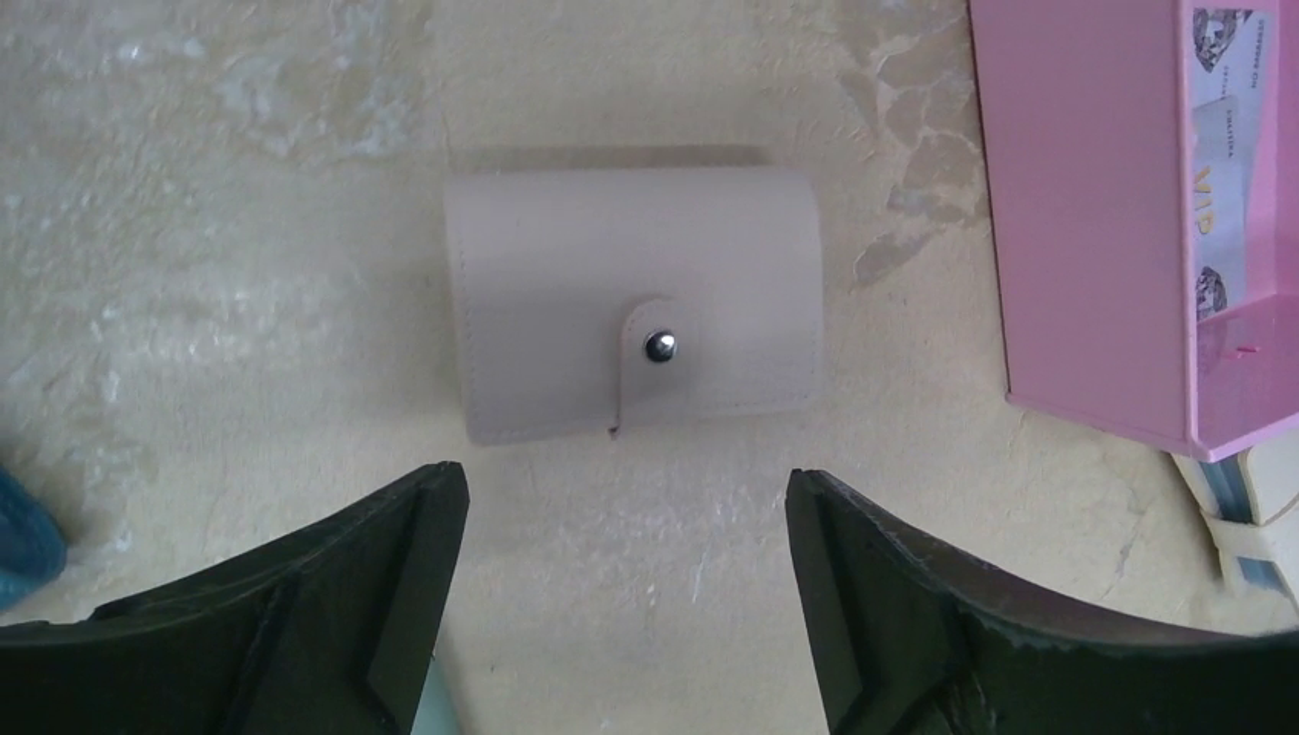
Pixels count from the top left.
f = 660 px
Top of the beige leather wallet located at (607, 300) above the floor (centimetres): 3.4
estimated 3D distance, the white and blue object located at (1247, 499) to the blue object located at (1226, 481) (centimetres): 1.1
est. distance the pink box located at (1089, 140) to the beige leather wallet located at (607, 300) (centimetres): 15.2
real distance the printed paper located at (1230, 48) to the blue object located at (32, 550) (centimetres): 42.6
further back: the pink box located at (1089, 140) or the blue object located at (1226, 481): blue object
